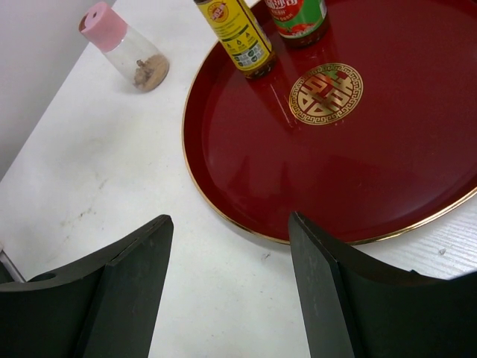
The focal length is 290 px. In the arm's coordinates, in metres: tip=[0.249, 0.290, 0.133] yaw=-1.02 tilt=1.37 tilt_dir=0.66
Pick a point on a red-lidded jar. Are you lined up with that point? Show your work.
Red-lidded jar: at (302, 22)
Spot straight below the gripper: (298, 260)
Error right in the image ≈ 0.041 m
Error up in the image ≈ 0.216 m
Image right, in the arm's axes = (cos(yaw), sin(yaw)) = (cos(-1.02), sin(-1.02)) = (0.523, -0.852)
Image up, in the arm's axes = (-sin(yaw), cos(yaw)) = (0.852, 0.523)
Move = error right · image right + error up · image up = 0.041 · (0.523, -0.852) + 0.216 · (0.852, 0.523) = (0.205, 0.078) m
Target = tip + move = (0.249, 0.290) + (0.205, 0.078) = (0.454, 0.368) m
Length of the move = √(0.205² + 0.078²) = 0.219 m
Lined up (within 0.02 m)? 0.219 ≥ 0.02, so no
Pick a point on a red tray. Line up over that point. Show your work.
Red tray: at (386, 164)
Spot straight below the gripper: (298, 260)
Error right in the image ≈ 0.080 m
Error up in the image ≈ 0.066 m
Image right, in the arm's axes = (cos(yaw), sin(yaw)) = (cos(-1.02), sin(-1.02)) = (0.523, -0.852)
Image up, in the arm's axes = (-sin(yaw), cos(yaw)) = (0.852, 0.523)
Move = error right · image right + error up · image up = 0.080 · (0.523, -0.852) + 0.066 · (0.852, 0.523) = (0.098, -0.034) m
Target = tip + move = (0.249, 0.290) + (0.098, -0.034) = (0.347, 0.256) m
Length of the move = √(0.098² + (-0.034)²) = 0.104 m
Lined up before moving (within 0.02 m)? 0.104 ≥ 0.02, so no
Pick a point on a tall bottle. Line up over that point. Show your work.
Tall bottle: at (231, 19)
Spot straight below the gripper: (298, 260)
Error right in the image ≈ -0.013 m
Error up in the image ≈ 0.199 m
Image right, in the arm's axes = (cos(yaw), sin(yaw)) = (cos(-1.02), sin(-1.02)) = (0.523, -0.852)
Image up, in the arm's axes = (-sin(yaw), cos(yaw)) = (0.852, 0.523)
Move = error right · image right + error up · image up = -0.013 · (0.523, -0.852) + 0.199 · (0.852, 0.523) = (0.163, 0.115) m
Target = tip + move = (0.249, 0.290) + (0.163, 0.115) = (0.412, 0.405) m
Length of the move = √(0.163² + 0.115²) = 0.199 m
Lined up before moving (within 0.02 m)? 0.199 ≥ 0.02, so no
